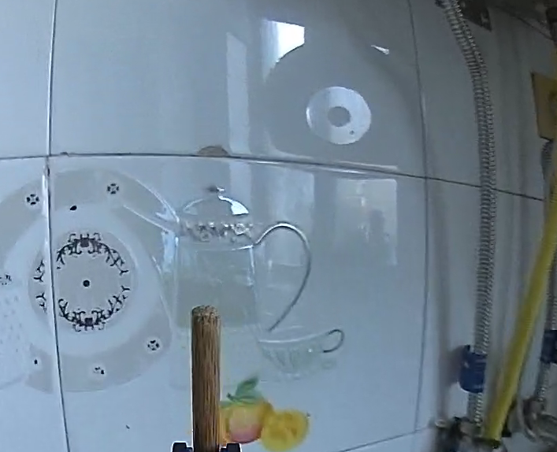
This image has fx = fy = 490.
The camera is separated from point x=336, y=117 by 40.5 cm.
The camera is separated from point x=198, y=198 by 34.4 cm.
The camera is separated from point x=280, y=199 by 37.5 cm.
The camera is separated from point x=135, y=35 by 32.5 cm.
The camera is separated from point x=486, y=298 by 43.6 cm.
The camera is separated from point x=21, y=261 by 28.2 cm.
